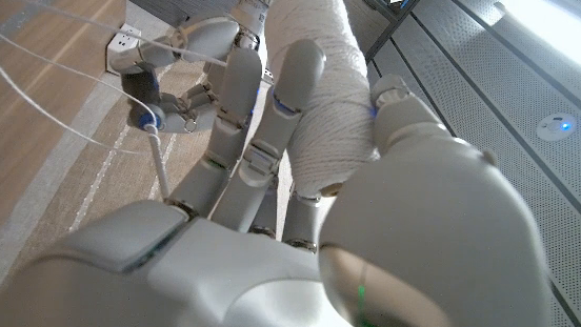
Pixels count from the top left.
Query: Camera distance of the spool seen at (x=325, y=97)? Report lengths in centimeters. No need to be exact. Just the number.
Result: 11
Query: Report the depth value at the surface at (x=265, y=159). Report lengths in centimeters. No need to be exact. Just the number.
Result: 10
Query: Which is further off, the surface at (x=94, y=196) or the surface at (x=373, y=19)?
Result: surface at (x=373, y=19)
